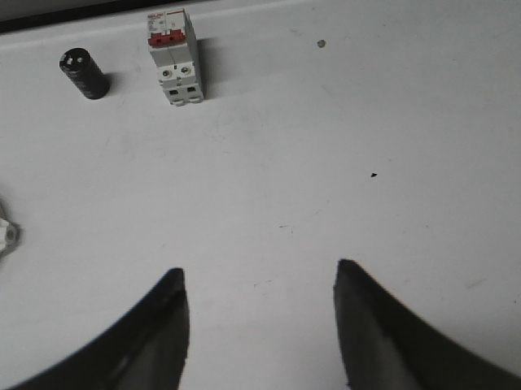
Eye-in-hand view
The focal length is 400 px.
Taken left-right from the claw, the small black cylinder is located 17.6 centimeters left.
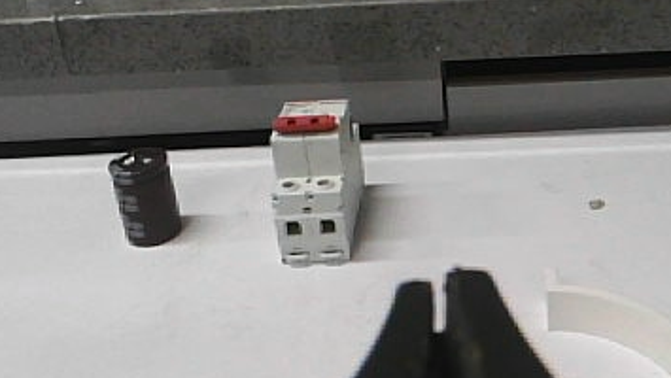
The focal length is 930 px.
Taken left-right from the claw, the small black cylinder is located 15.8 centimeters left.
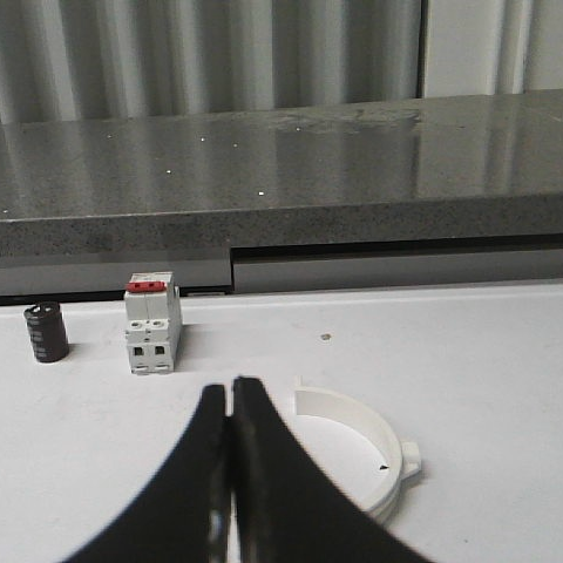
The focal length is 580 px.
Taken left-right from the claw, the small black cylinder is located 15.9 centimeters left.
